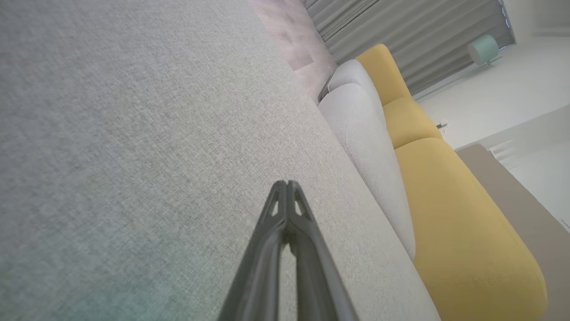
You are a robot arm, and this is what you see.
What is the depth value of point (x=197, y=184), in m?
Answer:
Estimated at 0.134 m.
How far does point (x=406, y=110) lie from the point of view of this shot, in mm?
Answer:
2098 mm or so.
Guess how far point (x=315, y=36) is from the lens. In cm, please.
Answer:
Point (x=315, y=36) sits about 291.8 cm away.
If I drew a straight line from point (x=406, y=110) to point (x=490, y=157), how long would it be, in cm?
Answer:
Straight line: 84.8 cm.
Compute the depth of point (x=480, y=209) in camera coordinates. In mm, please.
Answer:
The camera is 836 mm from point (x=480, y=209).
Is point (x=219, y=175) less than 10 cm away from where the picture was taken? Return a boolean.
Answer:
false
